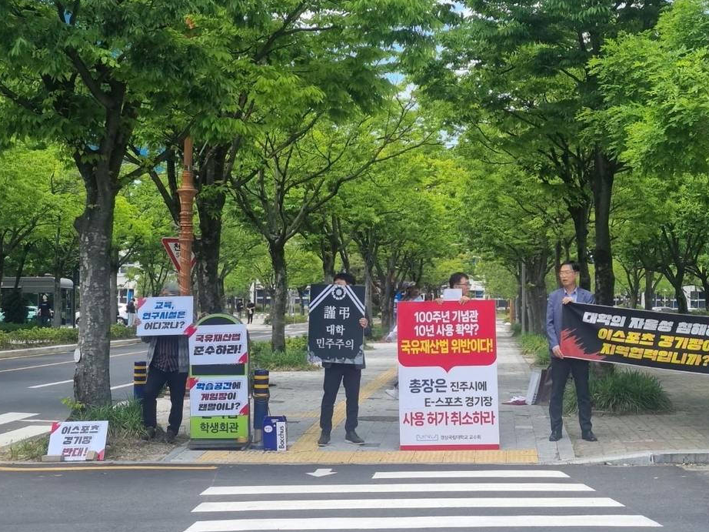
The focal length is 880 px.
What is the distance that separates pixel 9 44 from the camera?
9.60 m

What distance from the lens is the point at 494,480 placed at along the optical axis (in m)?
8.67

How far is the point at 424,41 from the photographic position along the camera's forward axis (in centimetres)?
1220

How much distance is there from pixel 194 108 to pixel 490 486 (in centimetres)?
559

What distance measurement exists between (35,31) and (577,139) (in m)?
9.54

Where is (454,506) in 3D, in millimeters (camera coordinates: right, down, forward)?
(839, 2026, 7410)

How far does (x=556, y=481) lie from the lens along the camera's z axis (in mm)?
8573

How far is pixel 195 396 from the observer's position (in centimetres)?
1031

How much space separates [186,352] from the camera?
1063 cm

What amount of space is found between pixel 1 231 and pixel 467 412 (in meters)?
26.6

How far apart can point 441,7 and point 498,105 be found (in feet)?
6.84

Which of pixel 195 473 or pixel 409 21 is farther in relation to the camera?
pixel 409 21

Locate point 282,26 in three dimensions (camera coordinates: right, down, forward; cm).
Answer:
(-97, -324, 1194)

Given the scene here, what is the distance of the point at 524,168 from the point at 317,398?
6954 millimetres

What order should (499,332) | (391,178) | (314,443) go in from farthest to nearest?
(499,332) → (391,178) → (314,443)

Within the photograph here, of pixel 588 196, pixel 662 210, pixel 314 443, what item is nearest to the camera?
pixel 314 443

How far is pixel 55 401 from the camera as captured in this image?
16.0 meters

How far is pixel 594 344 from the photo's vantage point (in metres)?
10.7

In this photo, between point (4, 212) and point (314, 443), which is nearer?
point (314, 443)

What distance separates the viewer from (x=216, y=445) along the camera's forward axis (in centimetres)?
1037

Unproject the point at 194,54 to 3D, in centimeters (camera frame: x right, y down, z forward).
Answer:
(-181, -239, 999)

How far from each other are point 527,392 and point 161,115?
7935mm

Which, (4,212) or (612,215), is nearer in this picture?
(612,215)
